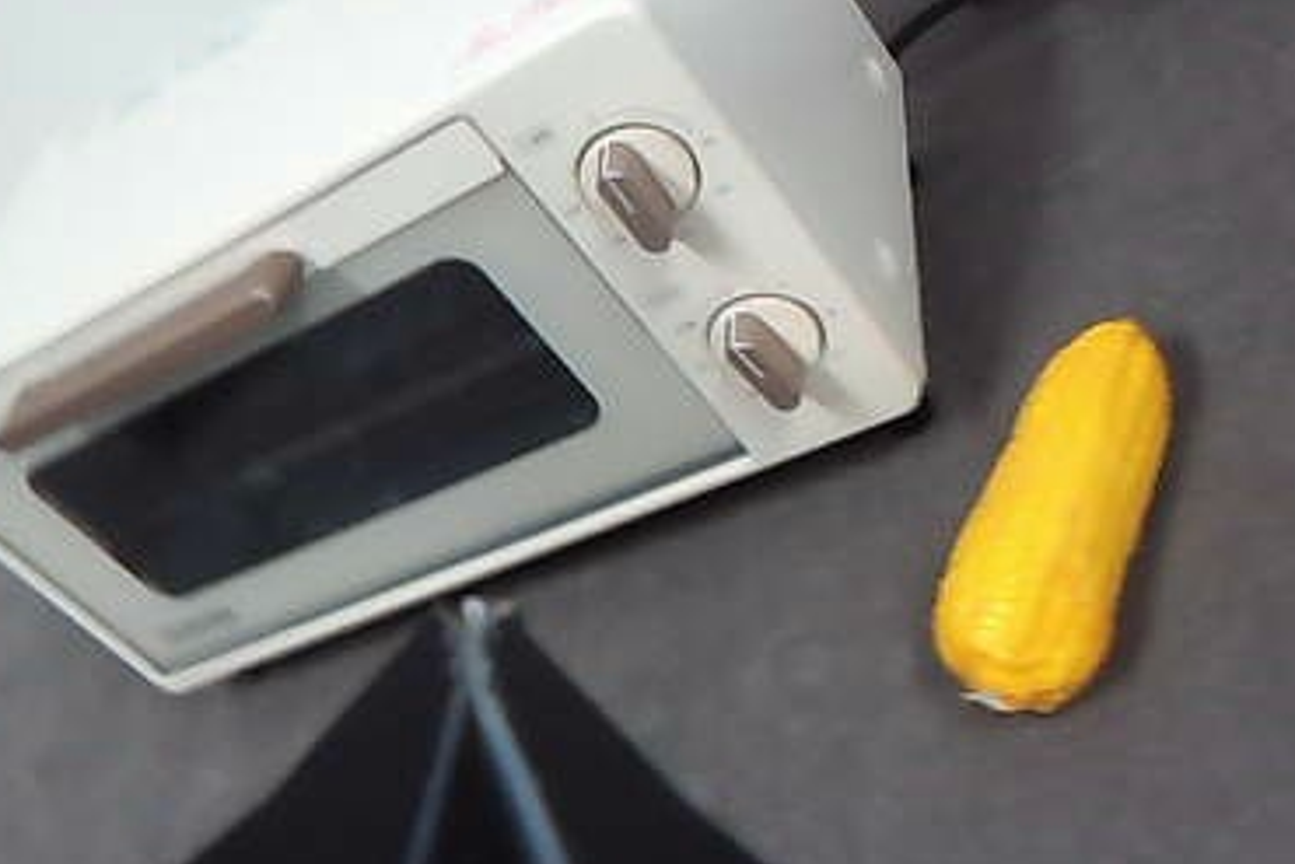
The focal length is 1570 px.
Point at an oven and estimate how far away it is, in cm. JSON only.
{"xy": [386, 278], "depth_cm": 51.5}
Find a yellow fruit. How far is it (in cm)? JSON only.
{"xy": [1062, 519], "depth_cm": 43.9}
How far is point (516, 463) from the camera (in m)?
0.57
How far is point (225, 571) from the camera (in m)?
0.64
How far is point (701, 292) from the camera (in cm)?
49.7
